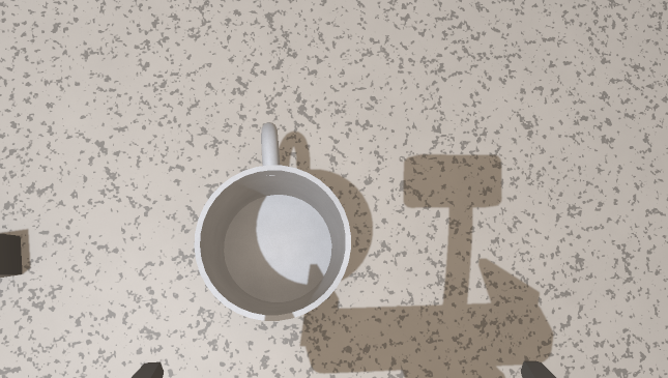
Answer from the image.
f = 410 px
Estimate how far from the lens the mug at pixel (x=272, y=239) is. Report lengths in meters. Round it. 0.31 metres.
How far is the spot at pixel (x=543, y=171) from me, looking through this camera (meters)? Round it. 0.34 metres.
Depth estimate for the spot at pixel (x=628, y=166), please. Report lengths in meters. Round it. 0.35 metres.
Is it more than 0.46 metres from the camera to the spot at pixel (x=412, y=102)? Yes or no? No.
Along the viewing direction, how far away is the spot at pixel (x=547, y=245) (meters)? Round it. 0.33 metres.
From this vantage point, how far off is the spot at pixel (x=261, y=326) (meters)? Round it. 0.30 metres.
